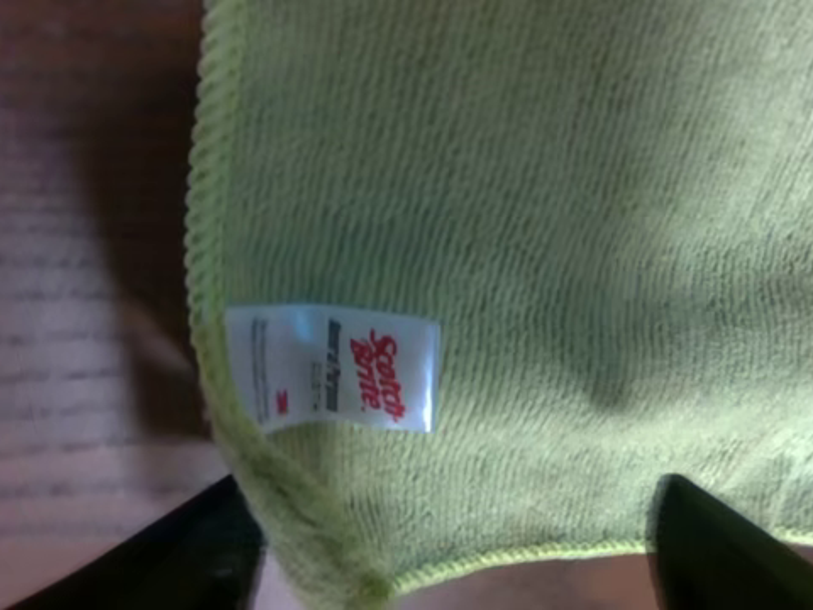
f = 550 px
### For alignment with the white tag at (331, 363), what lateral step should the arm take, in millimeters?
left 21 millimeters

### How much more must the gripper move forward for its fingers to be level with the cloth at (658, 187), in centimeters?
3.8 centimeters

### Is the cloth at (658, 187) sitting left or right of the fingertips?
right

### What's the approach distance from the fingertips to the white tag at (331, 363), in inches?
0.5 inches

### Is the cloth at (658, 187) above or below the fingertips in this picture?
above

